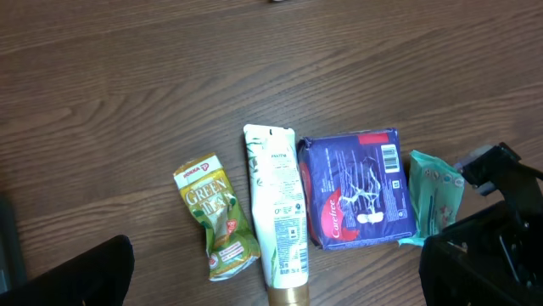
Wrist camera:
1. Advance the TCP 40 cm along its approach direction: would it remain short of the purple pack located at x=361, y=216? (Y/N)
N
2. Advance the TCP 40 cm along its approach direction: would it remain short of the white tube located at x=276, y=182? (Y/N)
N
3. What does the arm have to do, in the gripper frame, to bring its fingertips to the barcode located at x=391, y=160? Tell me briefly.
Move 13.9 cm right, 7.5 cm down and 21.4 cm forward.
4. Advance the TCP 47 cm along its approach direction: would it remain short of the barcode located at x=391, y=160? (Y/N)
N
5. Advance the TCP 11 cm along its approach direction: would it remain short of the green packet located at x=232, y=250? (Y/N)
Y
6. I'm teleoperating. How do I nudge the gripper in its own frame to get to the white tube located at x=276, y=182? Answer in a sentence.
Move the gripper 0.5 cm right, 9.8 cm down and 20.3 cm forward.
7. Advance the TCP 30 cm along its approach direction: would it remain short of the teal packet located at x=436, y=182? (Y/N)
N
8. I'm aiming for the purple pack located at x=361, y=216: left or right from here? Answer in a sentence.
To line up with the purple pack located at x=361, y=216, the gripper must shift right.
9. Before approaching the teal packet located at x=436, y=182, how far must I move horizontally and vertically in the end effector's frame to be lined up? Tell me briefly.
The gripper should go 19.5 cm right and 10.1 cm down.
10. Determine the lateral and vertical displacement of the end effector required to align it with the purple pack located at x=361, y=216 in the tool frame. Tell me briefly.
You'd move 9.9 cm right and 12.5 cm down.
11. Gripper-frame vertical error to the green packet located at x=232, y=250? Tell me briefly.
Go 13.9 cm down.
